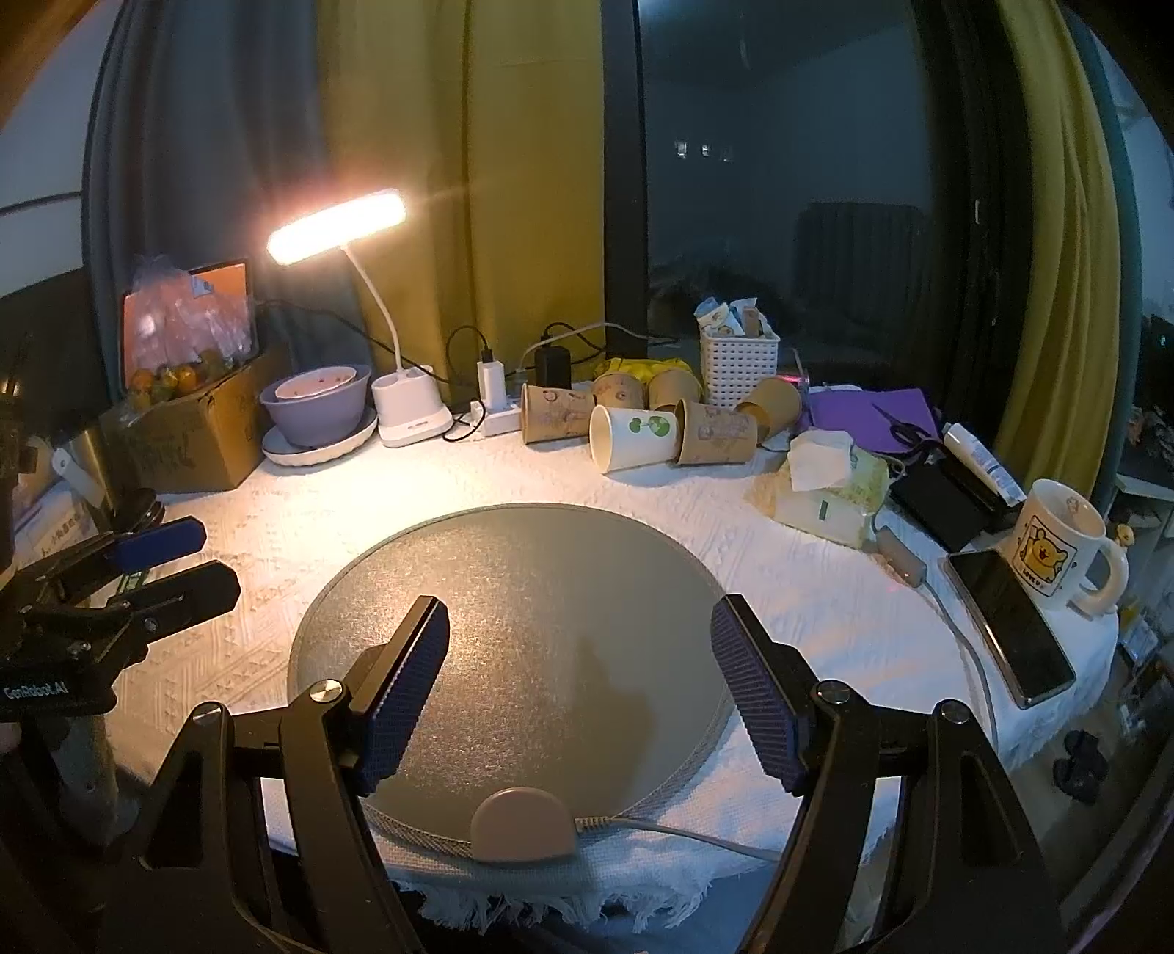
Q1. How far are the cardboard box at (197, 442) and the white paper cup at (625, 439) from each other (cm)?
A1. 52.4

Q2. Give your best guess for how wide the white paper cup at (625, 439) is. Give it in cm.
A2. 5.8

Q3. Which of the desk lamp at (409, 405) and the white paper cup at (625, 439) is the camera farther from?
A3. desk lamp

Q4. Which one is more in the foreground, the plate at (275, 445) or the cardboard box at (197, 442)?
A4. cardboard box

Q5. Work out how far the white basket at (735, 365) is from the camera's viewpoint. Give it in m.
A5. 0.553

